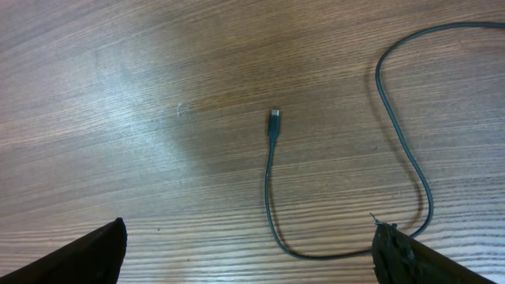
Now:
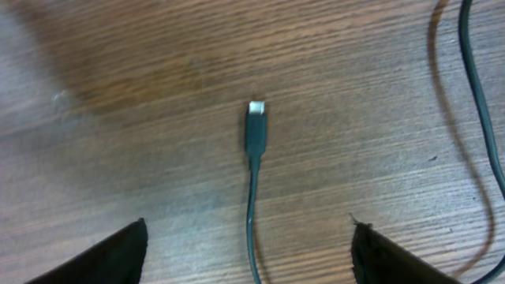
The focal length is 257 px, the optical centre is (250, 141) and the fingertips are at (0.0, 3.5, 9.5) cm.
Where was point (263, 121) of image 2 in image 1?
[278, 120]
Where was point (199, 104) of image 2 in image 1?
[246, 110]
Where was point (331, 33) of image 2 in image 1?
[314, 78]
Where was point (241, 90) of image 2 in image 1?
[268, 104]
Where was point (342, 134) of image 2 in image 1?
[321, 130]
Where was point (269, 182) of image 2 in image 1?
[279, 155]
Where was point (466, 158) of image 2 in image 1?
[395, 150]
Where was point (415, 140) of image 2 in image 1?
[363, 136]
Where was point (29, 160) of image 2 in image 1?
[159, 133]
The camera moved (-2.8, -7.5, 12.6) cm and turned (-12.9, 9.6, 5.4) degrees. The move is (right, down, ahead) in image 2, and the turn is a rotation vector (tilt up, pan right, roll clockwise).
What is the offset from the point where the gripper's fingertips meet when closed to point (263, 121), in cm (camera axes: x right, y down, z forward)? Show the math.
Match in image 1: (278, 120)
Lens distortion: small
Corrected for the turn = (278, 120) rotated by (12.9, -9.6, -5.4) degrees = (230, 59)
Shift in y = 59 - 121 = -62 px
Pixels from centre = 59 - 141 = -82 px
Depth = (focal length * move down - pixels from centre * move ahead) / shift = (257 * (-7.5) - (-82) * 12.6) / (-62) = (-1927.5 - (-1033.2)) / (-62) = -894.3 / (-62) = 14.4 cm
Right of the camera = (x - centre x) * depth / focal length = (263 - 250) * 14.4 / 257 = 0.7 cm
Down from the camera = (y - centre y) * depth / focal length = (121 - 141) * 14.4 / 257 = -1.1 cm
Offset = (right, down, depth) - fingertips = (0.7, -1.1, 14.4) - (0.0, 3.5, 9.5) = (0.7, -4.6, 4.9) cm
Between the fingers? no
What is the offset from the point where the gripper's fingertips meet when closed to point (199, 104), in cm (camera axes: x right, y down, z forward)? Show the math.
Match in image 1: (246, 110)
Lens distortion: small
Corrected for the turn = (246, 110) rotated by (12.9, -9.6, -5.4) degrees = (195, 50)
Shift in y = 50 - 104 = -54 px
Pixels from centre = 50 - 141 = -91 px
Depth = (focal length * move down - pixels from centre * move ahead) / shift = (257 * (-7.5) - (-91) * 12.6) / (-54) = (-1927.5 - (-1146.6)) / (-54) = -780.9 / (-54) = 14.5 cm
Right of the camera = (x - centre x) * depth / focal length = (199 - 250) * 14.5 / 257 = -2.9 cm
Down from the camera = (y - centre y) * depth / focal length = (104 - 141) * 14.5 / 257 = -2.1 cm
Offset = (right, down, depth) - fingertips = (-2.9, -2.1, 14.5) - (0.0, 3.5, 9.5) = (-2.9, -5.6, 5.0) cm
Between the fingers? no
